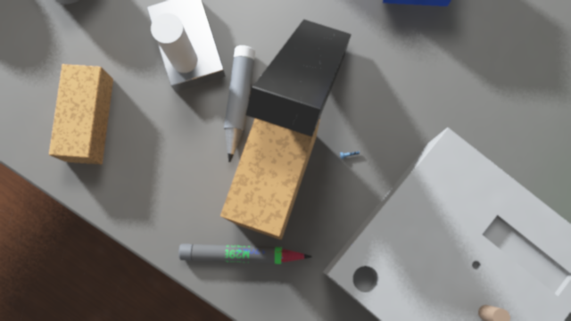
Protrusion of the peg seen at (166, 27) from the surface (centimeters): 7
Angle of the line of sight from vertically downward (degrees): 10
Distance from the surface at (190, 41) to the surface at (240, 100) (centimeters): 6
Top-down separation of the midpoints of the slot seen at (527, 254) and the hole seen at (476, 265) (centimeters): 4
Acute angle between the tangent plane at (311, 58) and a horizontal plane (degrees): 50
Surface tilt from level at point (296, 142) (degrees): 0
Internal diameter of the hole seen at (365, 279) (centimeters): 2
